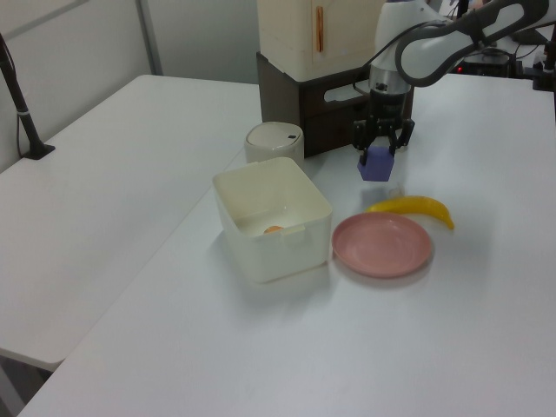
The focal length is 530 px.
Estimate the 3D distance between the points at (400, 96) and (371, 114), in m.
0.07
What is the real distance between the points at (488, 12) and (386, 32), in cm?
21.3
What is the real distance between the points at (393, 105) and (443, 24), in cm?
18.6
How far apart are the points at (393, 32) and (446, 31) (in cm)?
13.9
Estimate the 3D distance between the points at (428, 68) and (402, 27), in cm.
13.2
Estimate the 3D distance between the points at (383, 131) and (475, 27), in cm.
32.5
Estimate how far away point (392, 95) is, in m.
1.11
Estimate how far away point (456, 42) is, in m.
0.90
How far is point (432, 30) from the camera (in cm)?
91.8
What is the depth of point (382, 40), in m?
1.04
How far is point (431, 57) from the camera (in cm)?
91.7
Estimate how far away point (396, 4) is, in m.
1.00
